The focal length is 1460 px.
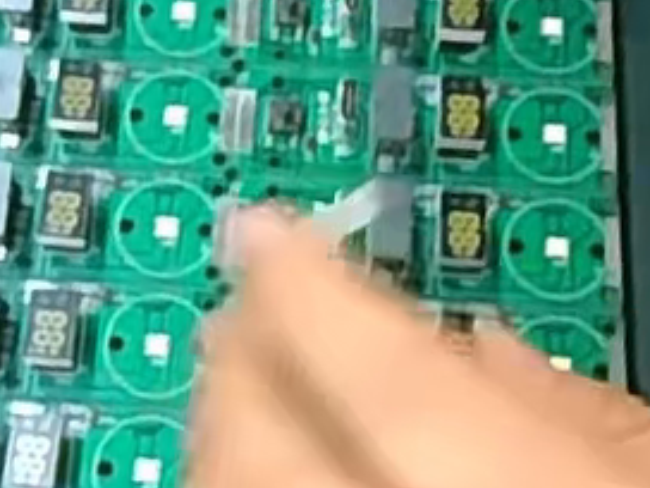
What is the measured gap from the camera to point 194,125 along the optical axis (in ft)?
0.877

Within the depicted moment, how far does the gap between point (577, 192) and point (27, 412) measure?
105 mm

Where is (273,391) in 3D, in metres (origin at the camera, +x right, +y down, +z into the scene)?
(-0.007, 0.019, 0.193)

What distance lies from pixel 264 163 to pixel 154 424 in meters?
0.051

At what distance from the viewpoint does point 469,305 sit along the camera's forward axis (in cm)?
25.9

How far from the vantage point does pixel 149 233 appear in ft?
0.853

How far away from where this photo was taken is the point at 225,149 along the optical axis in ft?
0.872

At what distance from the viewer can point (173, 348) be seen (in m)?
0.254

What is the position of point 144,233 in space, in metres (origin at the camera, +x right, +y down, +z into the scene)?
(-0.032, -0.002, 0.260)

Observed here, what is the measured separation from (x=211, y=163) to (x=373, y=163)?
0.029 m

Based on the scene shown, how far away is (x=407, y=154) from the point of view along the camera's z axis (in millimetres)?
267

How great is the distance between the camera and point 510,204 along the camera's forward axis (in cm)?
26.5

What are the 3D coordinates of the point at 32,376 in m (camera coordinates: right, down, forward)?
(-0.051, 0.023, 0.251)

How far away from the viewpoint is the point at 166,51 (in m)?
0.271

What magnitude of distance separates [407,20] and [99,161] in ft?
0.209

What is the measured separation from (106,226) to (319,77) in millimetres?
48

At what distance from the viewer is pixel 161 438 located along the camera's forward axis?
0.817 feet
